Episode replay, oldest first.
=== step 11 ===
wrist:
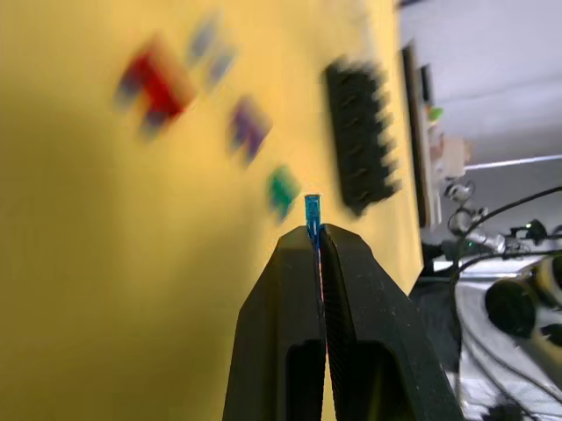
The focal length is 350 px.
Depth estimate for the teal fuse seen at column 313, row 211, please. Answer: Maybe 10.9 centimeters.
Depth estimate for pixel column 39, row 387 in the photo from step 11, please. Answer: 7.1 centimeters.
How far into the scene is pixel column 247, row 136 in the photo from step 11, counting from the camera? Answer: 14.6 centimeters from the camera.
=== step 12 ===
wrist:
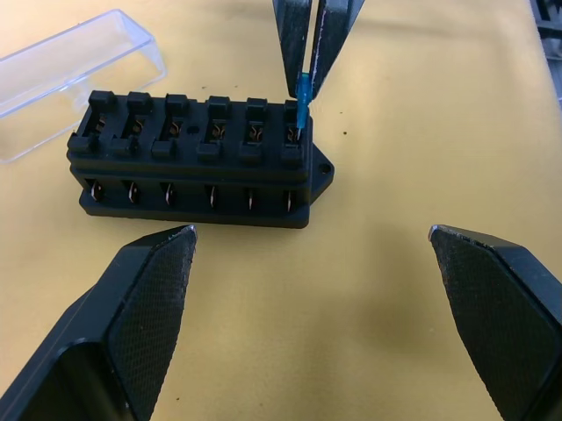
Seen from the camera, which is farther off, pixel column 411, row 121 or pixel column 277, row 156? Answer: I think pixel column 411, row 121.
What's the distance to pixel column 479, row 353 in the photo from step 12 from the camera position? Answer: Approximately 7.7 centimeters.
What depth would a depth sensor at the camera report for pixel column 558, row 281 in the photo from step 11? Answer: 36.0 centimeters, roughly.
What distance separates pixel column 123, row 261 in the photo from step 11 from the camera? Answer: 9.0 centimeters from the camera.
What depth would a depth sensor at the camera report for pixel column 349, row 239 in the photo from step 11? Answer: Roughly 8.7 centimeters.
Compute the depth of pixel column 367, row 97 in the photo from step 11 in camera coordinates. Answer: 23.5 centimeters, roughly.
